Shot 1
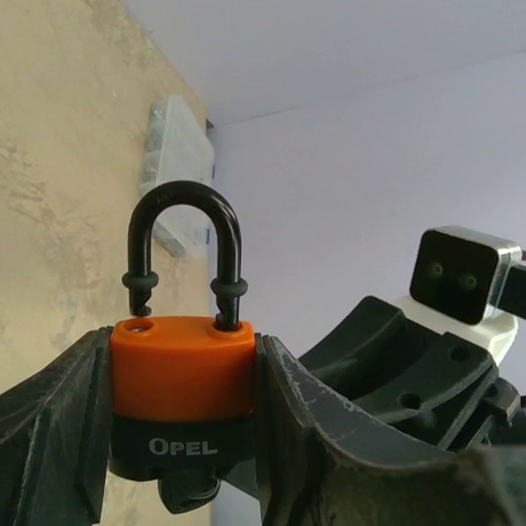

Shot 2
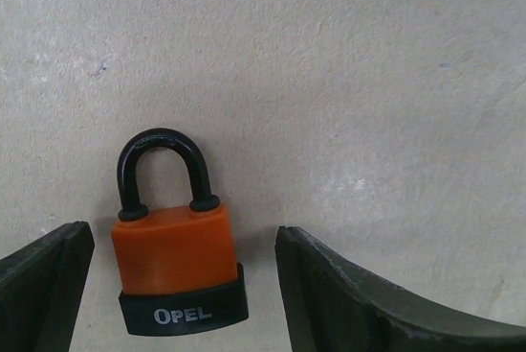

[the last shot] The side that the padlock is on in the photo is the left.
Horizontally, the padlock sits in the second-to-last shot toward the left.
